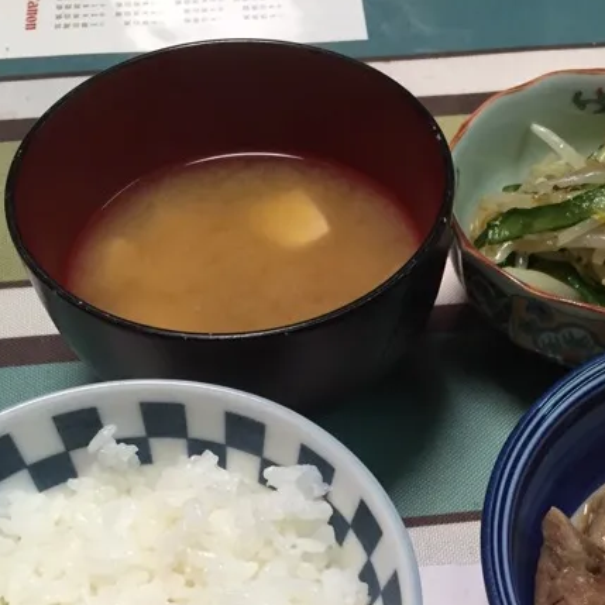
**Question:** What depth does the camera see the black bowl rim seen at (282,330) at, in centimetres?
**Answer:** 30.2 centimetres

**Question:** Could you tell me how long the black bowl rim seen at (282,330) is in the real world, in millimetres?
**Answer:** 99 millimetres

